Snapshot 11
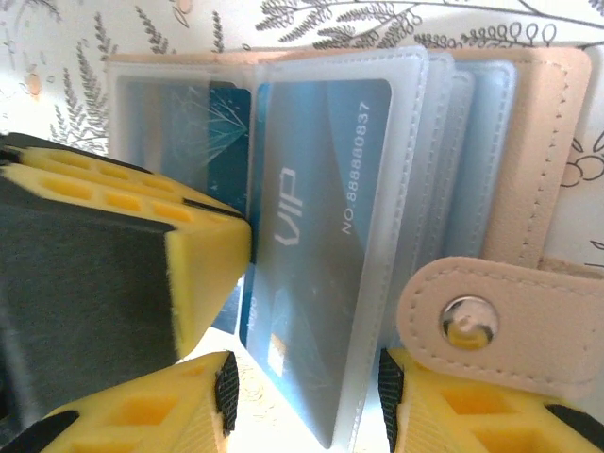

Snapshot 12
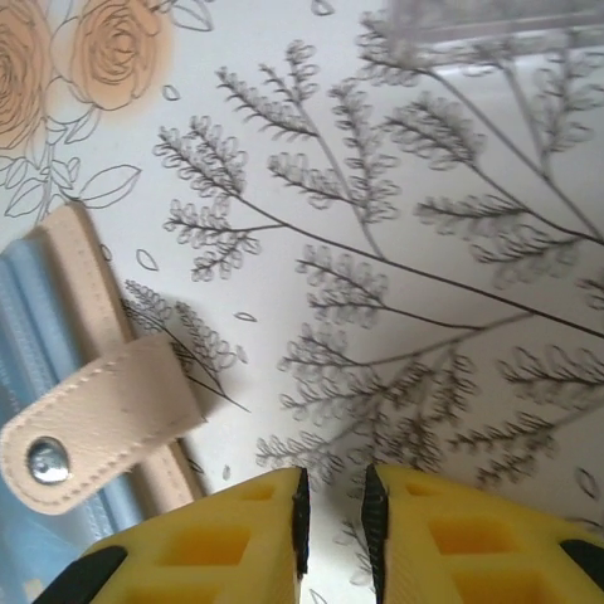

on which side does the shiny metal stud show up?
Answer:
left
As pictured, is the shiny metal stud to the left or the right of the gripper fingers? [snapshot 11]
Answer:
right
